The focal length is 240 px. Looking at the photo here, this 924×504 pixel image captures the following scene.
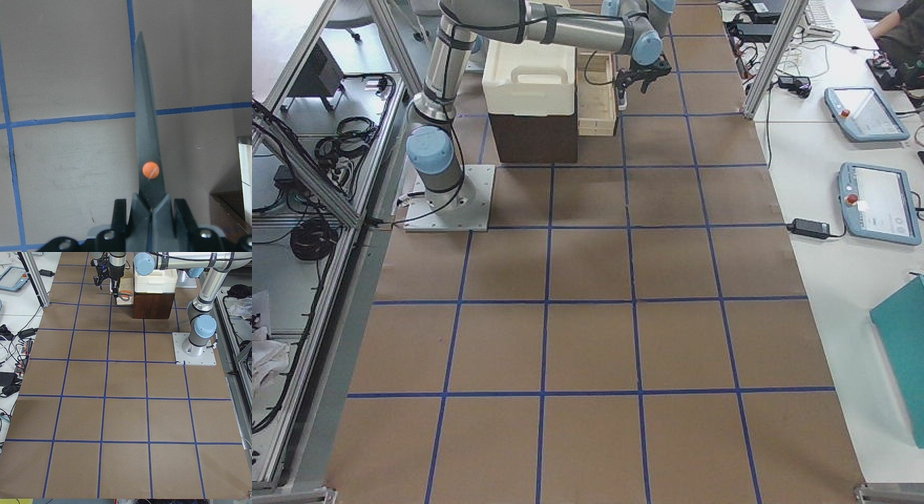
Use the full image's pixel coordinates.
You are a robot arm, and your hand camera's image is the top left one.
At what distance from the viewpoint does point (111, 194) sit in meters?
0.465

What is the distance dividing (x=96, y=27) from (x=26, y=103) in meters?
0.188

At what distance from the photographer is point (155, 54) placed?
1.442ft

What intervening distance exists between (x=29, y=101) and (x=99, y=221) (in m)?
0.263

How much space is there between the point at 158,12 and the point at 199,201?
0.359 m

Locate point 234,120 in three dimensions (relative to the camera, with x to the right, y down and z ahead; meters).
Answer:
(0.202, -0.010, 0.447)

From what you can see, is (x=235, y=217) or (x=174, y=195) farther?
(x=174, y=195)

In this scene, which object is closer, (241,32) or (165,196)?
(165,196)

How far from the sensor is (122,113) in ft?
1.478

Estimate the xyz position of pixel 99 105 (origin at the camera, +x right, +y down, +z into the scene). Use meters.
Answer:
(-0.049, -0.038, 0.450)

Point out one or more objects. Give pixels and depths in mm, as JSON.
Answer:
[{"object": "closed blades", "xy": [145, 136], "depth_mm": 143}]

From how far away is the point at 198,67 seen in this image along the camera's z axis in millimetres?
440

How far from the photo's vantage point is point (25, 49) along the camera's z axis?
44.3cm

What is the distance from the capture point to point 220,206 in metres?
0.403

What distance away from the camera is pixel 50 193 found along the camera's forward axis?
0.466 metres

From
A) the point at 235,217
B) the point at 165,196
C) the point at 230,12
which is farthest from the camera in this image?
the point at 230,12

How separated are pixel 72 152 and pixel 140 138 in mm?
335

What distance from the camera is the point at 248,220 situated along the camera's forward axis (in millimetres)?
338
